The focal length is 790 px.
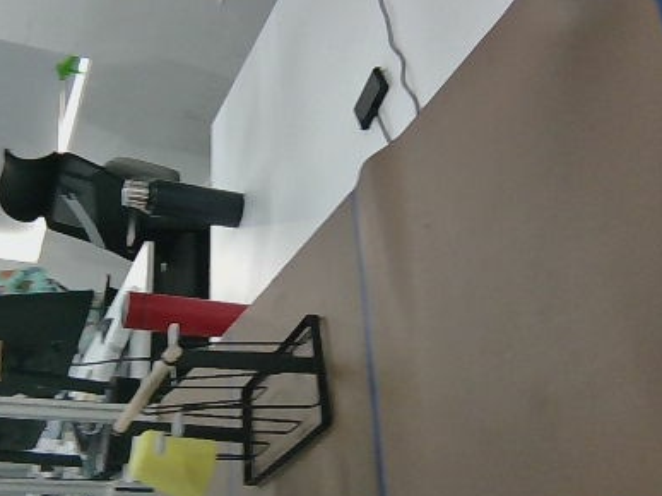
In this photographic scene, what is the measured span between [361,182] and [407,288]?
0.16 metres

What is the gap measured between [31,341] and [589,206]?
1990mm

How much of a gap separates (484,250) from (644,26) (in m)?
0.20

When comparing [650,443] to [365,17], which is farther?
[365,17]

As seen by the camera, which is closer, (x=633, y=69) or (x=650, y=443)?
(x=650, y=443)

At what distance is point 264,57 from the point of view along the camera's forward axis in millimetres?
1570

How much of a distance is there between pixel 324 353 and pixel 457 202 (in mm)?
274

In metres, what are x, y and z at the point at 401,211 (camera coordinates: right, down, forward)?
(0.067, -0.035, 0.767)

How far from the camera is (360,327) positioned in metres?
0.81

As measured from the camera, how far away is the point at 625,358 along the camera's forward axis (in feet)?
1.62

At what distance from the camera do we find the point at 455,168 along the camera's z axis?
0.69 metres

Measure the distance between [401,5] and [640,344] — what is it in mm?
697

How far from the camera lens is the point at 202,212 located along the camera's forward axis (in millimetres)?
1528

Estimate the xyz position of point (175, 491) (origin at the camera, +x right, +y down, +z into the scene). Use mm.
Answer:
(-181, 284, 904)

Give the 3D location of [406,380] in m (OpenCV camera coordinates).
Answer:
(0.068, 0.120, 0.715)

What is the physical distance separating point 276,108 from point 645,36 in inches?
39.39

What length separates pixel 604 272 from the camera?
518mm

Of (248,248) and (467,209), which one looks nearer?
(467,209)

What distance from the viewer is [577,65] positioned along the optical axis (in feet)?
1.87

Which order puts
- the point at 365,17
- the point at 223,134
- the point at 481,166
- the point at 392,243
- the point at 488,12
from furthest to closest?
the point at 223,134 > the point at 365,17 > the point at 488,12 > the point at 392,243 > the point at 481,166

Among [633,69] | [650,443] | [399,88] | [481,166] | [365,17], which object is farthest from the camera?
[365,17]

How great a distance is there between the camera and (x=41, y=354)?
7.381 feet

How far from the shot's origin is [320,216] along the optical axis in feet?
3.93
